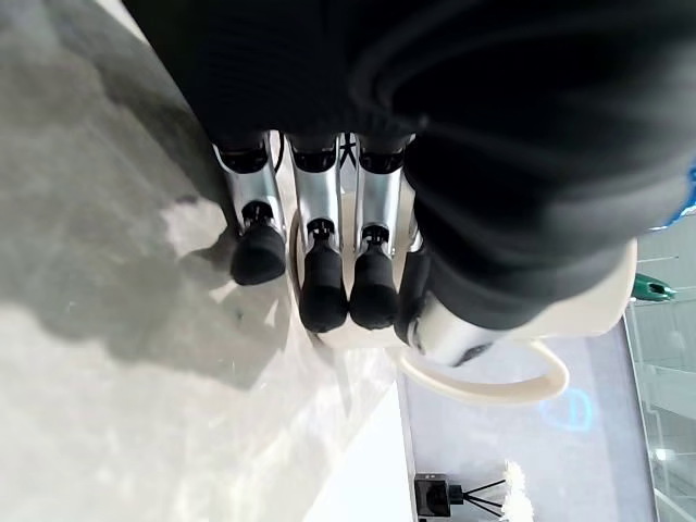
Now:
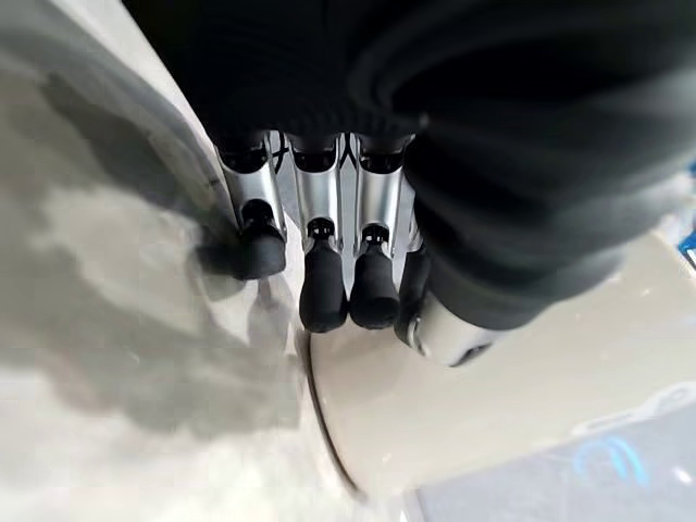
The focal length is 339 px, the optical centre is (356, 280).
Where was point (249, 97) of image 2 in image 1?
on the gripper
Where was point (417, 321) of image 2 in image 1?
on the gripper
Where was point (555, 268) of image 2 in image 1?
on the gripper
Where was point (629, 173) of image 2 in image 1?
on the gripper
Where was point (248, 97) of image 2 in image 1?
on the gripper
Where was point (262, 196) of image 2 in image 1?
on the gripper
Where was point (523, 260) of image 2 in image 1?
on the gripper
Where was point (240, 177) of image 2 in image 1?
on the gripper
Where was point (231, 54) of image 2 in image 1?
on the gripper
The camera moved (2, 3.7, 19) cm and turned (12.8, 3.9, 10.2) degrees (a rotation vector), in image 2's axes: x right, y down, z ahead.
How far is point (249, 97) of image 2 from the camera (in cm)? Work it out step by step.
In image 1: it moves with the camera, so can't triangulate
Depth ≈ 7.0 cm
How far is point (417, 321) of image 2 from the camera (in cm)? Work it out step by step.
In image 1: it moves with the camera, so can't triangulate
Depth ≈ 11.4 cm
